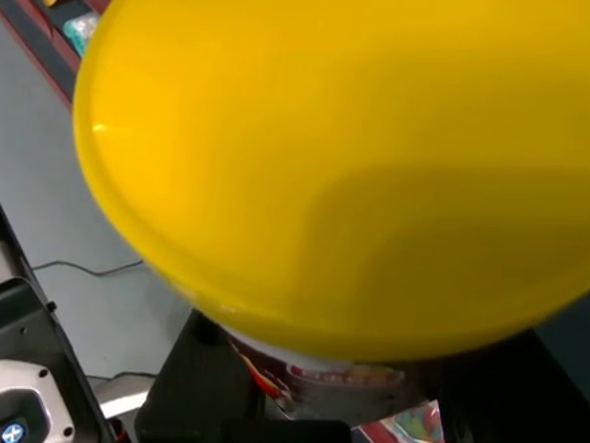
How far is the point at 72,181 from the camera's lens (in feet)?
4.994

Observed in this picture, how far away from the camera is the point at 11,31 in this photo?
191.7cm

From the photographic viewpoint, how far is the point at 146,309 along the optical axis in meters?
1.259

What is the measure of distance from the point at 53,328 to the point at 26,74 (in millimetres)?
1736

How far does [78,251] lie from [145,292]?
27.7 cm

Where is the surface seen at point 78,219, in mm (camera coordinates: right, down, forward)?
(-693, -5, 1445)

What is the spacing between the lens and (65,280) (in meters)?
1.334

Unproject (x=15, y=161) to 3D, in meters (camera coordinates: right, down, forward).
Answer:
(-0.965, -0.207, 1.562)

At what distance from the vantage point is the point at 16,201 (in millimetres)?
1474

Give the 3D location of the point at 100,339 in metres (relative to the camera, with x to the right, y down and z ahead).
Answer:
(-0.537, 0.328, 1.236)

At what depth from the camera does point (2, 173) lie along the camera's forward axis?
1530 millimetres

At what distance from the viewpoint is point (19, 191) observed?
58.93 inches

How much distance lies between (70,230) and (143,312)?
0.401 meters

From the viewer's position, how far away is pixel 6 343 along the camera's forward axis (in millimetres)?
416

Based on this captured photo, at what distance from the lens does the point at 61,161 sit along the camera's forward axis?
156.8 centimetres
